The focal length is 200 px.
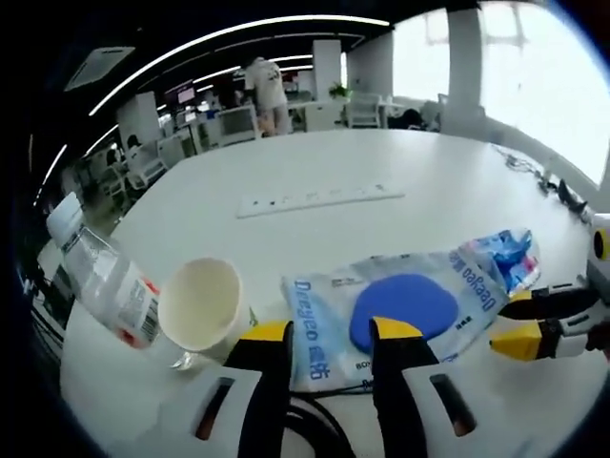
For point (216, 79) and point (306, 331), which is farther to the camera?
point (216, 79)

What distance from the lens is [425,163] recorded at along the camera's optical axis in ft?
1.56

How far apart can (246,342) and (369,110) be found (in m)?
3.28

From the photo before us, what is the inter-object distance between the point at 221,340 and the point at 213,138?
3608 millimetres

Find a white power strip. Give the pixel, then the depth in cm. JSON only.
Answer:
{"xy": [319, 198], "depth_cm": 34.5}

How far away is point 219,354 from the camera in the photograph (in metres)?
0.10

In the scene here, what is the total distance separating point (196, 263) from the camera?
5.10 inches

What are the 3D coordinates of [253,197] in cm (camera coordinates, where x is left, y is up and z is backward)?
(13.7, 7.3, -36.7)

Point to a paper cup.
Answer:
(200, 305)

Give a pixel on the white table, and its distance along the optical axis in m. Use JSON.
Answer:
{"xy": [315, 162], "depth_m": 0.483}

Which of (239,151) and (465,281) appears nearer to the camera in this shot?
(465,281)

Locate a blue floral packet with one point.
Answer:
(505, 253)

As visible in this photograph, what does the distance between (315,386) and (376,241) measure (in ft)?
0.62

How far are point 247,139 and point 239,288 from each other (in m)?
2.20

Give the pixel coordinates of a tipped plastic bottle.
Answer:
(105, 281)

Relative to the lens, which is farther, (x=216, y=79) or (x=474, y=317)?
(x=216, y=79)

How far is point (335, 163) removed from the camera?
472 millimetres

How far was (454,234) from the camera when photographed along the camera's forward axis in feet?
0.85

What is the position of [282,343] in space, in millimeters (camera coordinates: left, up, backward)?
(19, -51, -83)

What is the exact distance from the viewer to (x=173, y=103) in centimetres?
196.9

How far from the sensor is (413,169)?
442mm

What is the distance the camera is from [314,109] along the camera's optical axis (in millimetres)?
2495
